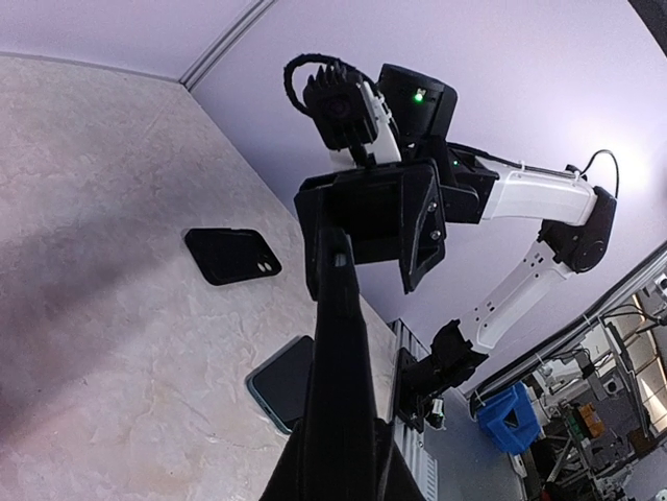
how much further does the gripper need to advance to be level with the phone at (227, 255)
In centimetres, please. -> About 33.9 centimetres.
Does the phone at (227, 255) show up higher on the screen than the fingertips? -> Yes.
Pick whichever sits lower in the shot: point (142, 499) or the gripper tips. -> Point (142, 499).
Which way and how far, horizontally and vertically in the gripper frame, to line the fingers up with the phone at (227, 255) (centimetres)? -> Left: 13.3 centimetres, then down: 11.4 centimetres.
